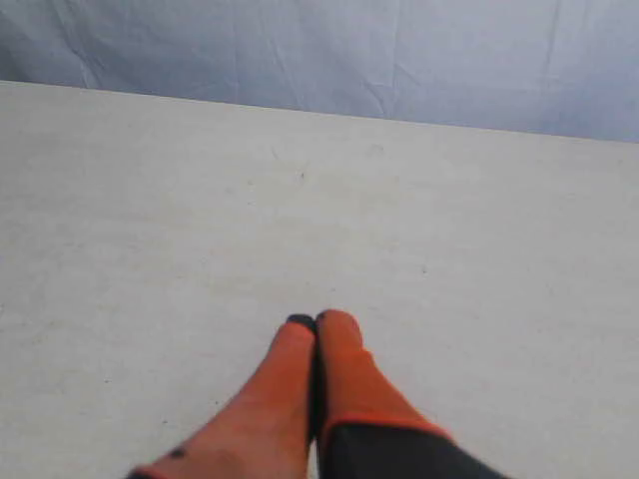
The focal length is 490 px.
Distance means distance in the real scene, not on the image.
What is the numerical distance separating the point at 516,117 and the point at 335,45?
0.977ft

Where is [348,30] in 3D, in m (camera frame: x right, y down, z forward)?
(0.045, -0.282, 0.740)

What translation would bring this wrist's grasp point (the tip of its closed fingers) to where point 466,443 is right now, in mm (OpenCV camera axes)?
(86, 98, 167)

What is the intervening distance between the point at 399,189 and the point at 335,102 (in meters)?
0.332

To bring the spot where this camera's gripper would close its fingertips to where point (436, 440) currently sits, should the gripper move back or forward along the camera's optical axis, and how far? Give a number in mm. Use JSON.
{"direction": "back", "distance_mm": 52}

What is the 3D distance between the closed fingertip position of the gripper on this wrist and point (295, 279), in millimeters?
280

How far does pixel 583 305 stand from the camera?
0.384m

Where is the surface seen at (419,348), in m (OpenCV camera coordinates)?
(0.071, 0.091, 0.344)

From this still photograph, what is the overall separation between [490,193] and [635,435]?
27.6cm

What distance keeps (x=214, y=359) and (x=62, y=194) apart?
0.269m

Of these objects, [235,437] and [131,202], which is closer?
[235,437]

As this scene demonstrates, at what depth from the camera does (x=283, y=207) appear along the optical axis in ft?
1.600

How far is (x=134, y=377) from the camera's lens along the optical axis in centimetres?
31.7

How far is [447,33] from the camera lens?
713 mm

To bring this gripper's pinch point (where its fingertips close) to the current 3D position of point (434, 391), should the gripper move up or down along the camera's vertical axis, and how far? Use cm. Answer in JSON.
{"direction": "down", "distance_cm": 7.9}

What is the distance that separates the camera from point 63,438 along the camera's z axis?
11.09 inches

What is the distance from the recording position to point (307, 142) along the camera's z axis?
2.004ft

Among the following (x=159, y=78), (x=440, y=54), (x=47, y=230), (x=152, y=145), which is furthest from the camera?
(x=159, y=78)

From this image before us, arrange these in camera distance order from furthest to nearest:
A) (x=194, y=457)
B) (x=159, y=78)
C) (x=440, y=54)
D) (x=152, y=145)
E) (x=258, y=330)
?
(x=159, y=78) → (x=440, y=54) → (x=152, y=145) → (x=258, y=330) → (x=194, y=457)

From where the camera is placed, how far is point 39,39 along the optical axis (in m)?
0.843

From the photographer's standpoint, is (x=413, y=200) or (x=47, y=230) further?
(x=413, y=200)

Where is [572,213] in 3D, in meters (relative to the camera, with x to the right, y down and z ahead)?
(0.253, -0.006, 0.494)

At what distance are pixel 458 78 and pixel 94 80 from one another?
2.038ft

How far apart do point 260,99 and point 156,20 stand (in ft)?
0.657

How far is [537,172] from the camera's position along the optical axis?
563 millimetres

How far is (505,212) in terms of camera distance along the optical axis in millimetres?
492

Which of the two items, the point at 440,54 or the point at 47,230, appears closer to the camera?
the point at 47,230
